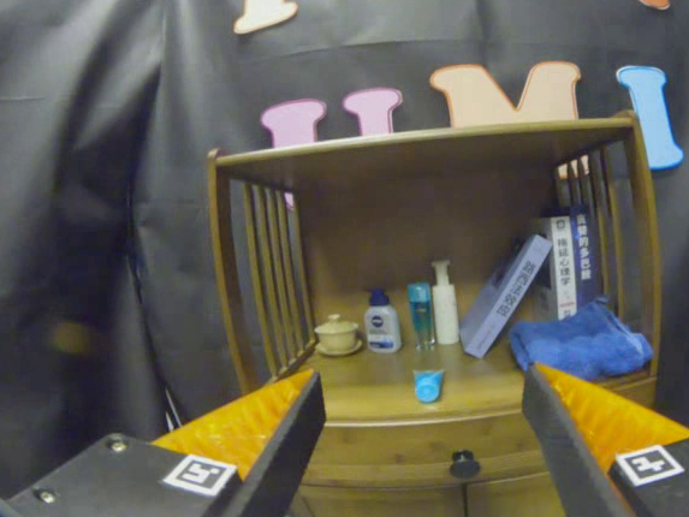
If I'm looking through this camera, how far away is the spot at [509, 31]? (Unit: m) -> About 0.729 metres from the camera.
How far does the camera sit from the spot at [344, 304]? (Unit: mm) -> About 831 millimetres from the camera.
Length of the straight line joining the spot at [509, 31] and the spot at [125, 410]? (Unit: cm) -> That's roughly 135.0 centimetres.
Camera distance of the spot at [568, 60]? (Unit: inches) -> 28.2 inches from the camera.
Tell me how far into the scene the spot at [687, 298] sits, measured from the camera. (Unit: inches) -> 29.9 inches or so.
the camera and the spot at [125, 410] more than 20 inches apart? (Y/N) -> Y
